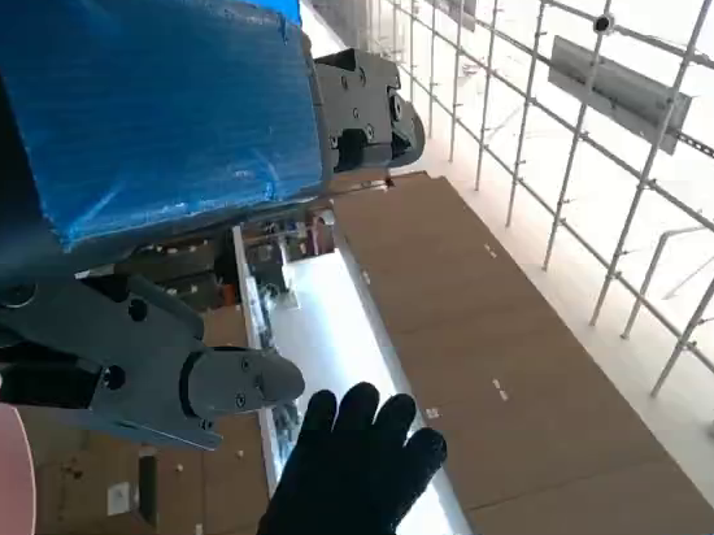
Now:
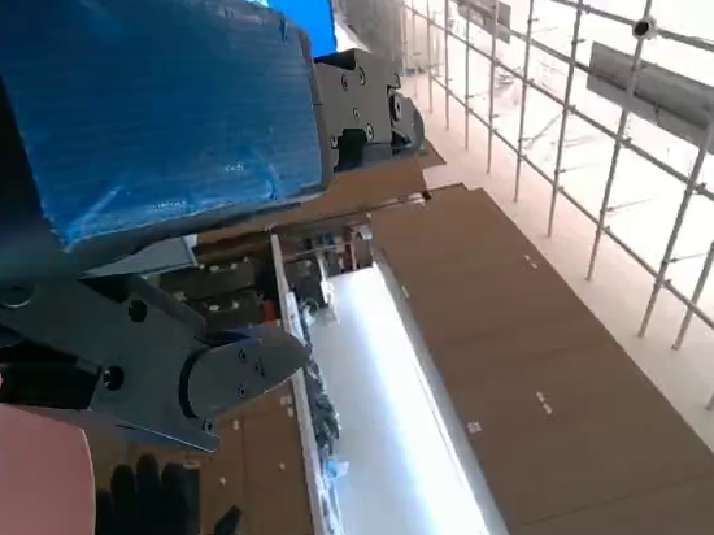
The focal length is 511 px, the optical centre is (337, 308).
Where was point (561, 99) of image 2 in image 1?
[523, 91]
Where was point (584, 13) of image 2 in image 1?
[548, 6]
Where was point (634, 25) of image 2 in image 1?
[594, 20]
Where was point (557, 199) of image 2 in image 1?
[517, 190]
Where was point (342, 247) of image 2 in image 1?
[303, 232]
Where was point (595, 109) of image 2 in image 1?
[555, 102]
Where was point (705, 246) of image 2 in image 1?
[654, 239]
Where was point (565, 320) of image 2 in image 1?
[521, 308]
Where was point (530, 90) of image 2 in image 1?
[493, 80]
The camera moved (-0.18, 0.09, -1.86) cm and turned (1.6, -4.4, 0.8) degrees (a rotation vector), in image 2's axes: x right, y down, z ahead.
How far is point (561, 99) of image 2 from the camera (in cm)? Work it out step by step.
Same point in image 1: (523, 91)
Lens distortion: small
With the camera's turn undone = (523, 91) rotated by (-1.6, 4.4, -0.8) degrees = (563, 98)
Parallax in x = 563 - 561 = 2 px, too small to triangulate
Depth by eye ≈ 356.1 cm
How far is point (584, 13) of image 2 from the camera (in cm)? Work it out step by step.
Same point in image 1: (548, 6)
Lens distortion: small
With the camera's turn undone = (548, 6) rotated by (-1.6, 4.4, -0.8) degrees = (587, 12)
Parallax in x = 587 - 584 = 3 px, too small to triangulate
Depth by eye ≈ 318.1 cm
